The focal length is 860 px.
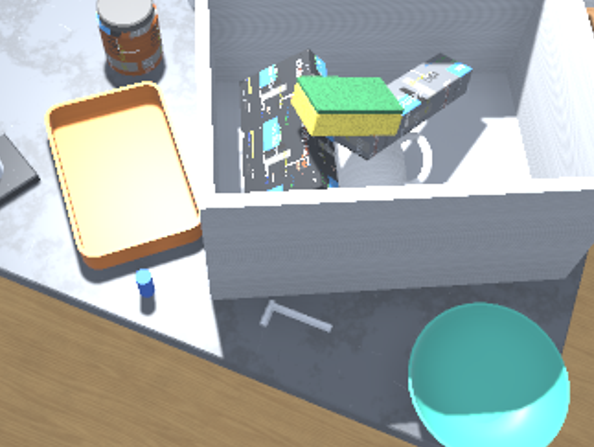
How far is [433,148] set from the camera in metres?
1.04

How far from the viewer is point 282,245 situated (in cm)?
83.7

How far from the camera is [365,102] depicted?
860mm

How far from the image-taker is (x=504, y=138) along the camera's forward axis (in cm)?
105.5

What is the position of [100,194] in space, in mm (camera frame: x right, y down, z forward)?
(-226, -34, 999)

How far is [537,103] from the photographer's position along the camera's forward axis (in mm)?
991

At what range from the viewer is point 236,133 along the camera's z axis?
3.420ft

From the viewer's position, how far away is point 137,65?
1.05 meters

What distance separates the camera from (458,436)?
885 millimetres

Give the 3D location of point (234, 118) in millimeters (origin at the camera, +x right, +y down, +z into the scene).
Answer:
(-76, -128, 1051)

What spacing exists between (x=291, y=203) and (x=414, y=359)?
241 mm

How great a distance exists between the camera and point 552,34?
931 mm

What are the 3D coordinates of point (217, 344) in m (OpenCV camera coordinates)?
(-0.084, 0.128, 0.930)
